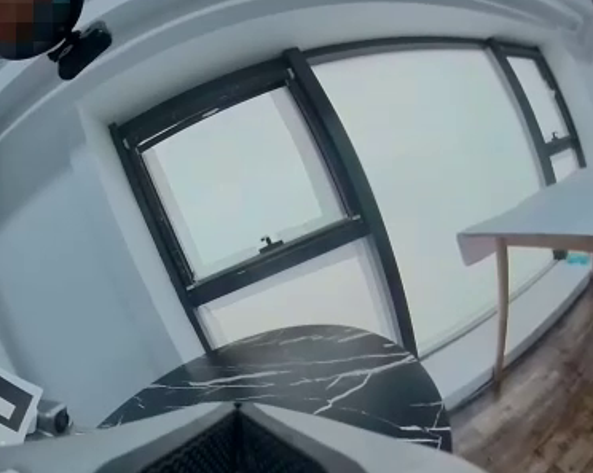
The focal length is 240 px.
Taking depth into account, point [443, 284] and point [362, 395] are 119.9cm apart.
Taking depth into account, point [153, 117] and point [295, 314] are 115.6cm apart.
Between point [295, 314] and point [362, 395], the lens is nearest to point [362, 395].
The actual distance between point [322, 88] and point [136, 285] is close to 115.9cm.
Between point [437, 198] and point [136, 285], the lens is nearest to point [136, 285].
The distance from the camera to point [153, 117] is 96.5cm.
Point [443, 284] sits 129.7cm from the camera.
